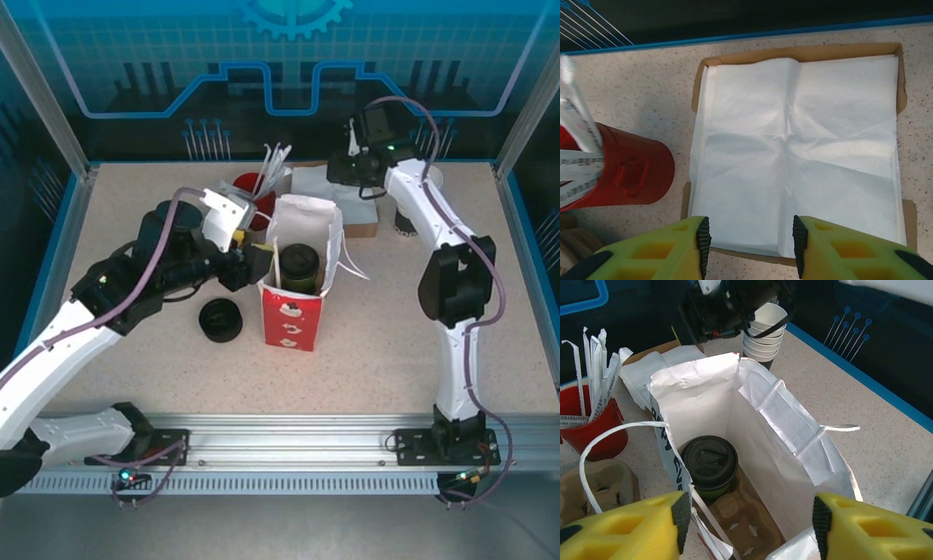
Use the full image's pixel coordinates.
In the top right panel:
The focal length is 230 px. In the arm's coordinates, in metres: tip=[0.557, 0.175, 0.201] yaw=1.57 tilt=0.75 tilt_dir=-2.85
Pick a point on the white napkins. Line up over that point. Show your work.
White napkins: pixel (793, 146)
Where the gripper would land: (786, 212)
Gap right in the picture ~ 0.010 m
Gap up in the picture ~ 0.063 m
Picture right, in the arm's axes = (cos(yaw), sin(yaw)) = (cos(1.57), sin(1.57)) = (0.001, 1.000)
Picture up, in the arm's axes = (-sin(yaw), cos(yaw)) = (-1.000, 0.001)
Move = gap right * picture right + gap up * picture up = 0.010 * (0.001, 1.000) + 0.063 * (-1.000, 0.001) = (-0.063, 0.010) m
Goal = tip + move = (0.557, 0.175) + (-0.063, 0.010) = (0.494, 0.185) m
Distance to move = sqrt((-0.063)**2 + 0.010**2) = 0.064 m
Lined up before moving (within 0.02 m)? 0.064 >= 0.02, so no
